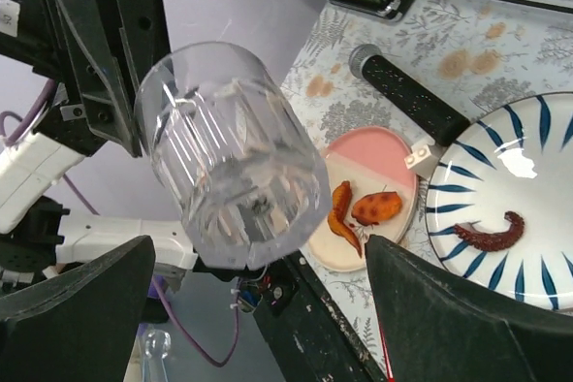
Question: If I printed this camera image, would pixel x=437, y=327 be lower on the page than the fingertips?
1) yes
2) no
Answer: 1)

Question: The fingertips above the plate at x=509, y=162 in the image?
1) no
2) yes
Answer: 1)

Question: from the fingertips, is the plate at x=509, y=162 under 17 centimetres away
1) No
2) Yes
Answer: 1)

